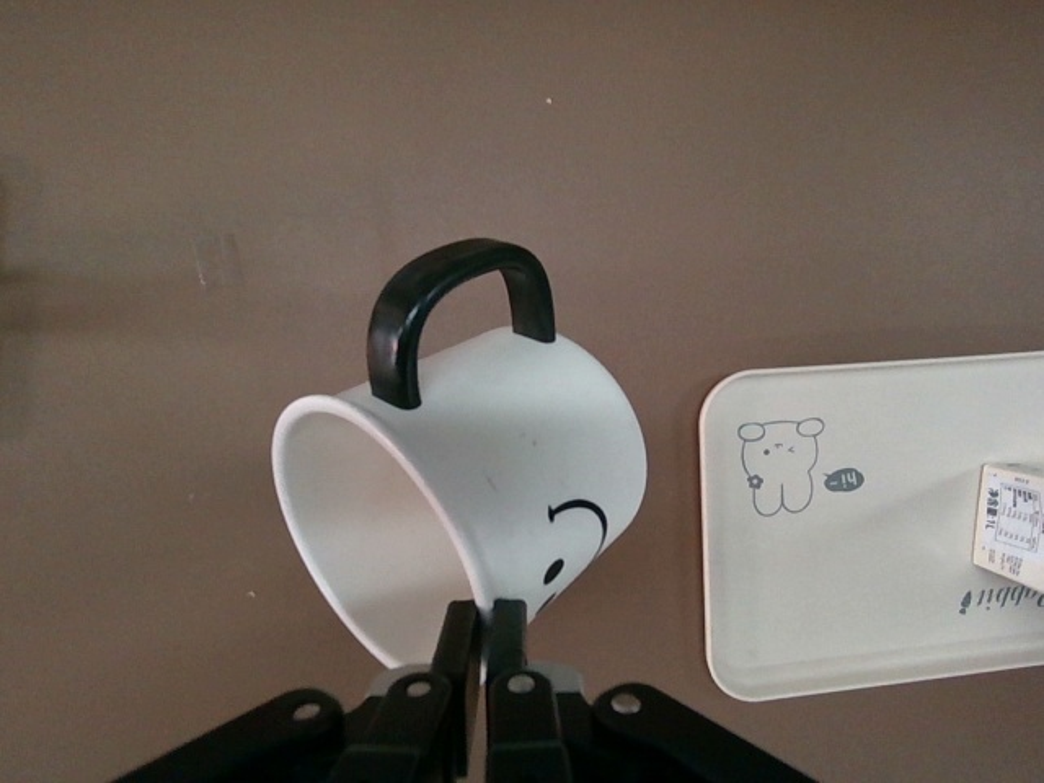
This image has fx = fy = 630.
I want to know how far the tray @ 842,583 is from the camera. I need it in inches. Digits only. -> 16.6
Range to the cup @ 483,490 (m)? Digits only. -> 0.144
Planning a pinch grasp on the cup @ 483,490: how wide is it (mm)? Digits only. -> 102
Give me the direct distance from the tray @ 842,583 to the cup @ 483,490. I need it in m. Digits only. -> 0.372
